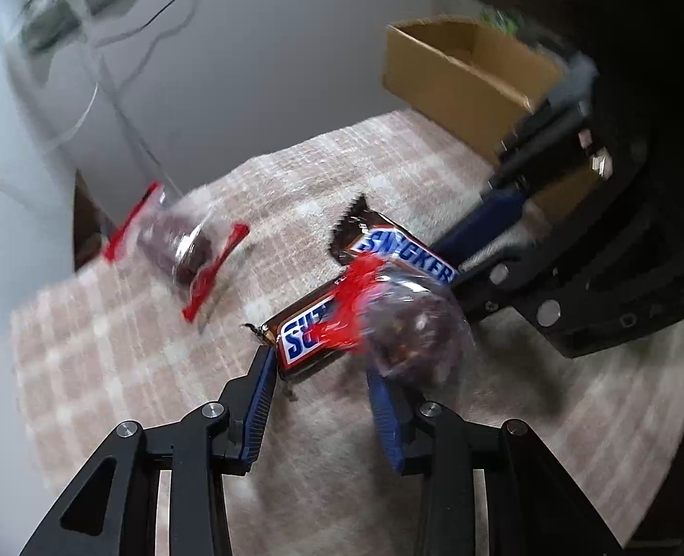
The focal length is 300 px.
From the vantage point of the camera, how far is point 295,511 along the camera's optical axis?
0.104 metres

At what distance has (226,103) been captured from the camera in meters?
0.470

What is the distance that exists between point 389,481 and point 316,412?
4.9cm

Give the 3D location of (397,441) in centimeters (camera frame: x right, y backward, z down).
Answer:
(1.6, -7.2, 4.5)

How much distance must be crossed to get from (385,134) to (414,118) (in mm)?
33

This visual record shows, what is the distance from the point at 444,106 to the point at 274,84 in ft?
1.512

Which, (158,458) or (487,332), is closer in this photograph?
(158,458)

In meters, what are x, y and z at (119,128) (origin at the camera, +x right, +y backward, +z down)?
(-0.395, -0.368, -0.272)

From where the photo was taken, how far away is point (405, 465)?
0.219 feet

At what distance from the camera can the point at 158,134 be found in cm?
43.3

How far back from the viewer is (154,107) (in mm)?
384

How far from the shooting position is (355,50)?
1.648ft

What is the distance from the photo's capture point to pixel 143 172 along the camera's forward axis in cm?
47.6

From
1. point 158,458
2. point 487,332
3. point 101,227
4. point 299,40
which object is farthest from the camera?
point 101,227

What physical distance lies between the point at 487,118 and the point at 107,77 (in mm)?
533

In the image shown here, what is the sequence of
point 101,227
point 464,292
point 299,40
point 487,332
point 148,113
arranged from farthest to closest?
point 101,227 > point 299,40 > point 148,113 > point 487,332 > point 464,292

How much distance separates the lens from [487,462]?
0.066 meters

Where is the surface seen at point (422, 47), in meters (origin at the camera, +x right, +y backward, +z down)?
(0.057, -0.150, -0.155)

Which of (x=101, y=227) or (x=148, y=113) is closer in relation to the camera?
(x=148, y=113)

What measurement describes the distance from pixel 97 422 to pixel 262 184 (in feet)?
0.580

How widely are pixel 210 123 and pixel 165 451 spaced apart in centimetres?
59.3

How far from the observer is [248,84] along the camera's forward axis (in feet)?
1.507

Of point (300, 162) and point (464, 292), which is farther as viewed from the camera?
point (300, 162)
